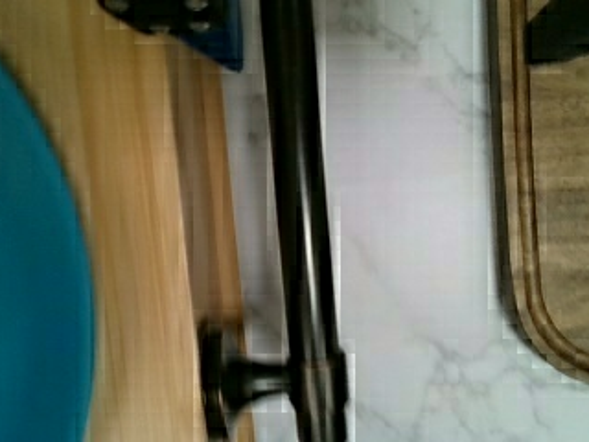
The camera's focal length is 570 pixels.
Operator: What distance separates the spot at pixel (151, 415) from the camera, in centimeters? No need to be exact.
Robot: About 19 centimeters.
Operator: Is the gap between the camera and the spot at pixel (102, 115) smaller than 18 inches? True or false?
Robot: True.
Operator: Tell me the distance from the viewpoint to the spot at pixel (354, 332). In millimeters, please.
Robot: About 324 millimeters.
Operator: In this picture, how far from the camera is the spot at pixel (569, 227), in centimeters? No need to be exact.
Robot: About 30 centimeters.
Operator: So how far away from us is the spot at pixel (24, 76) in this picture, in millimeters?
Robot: About 184 millimeters.
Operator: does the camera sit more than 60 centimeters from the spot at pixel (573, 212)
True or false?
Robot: False.
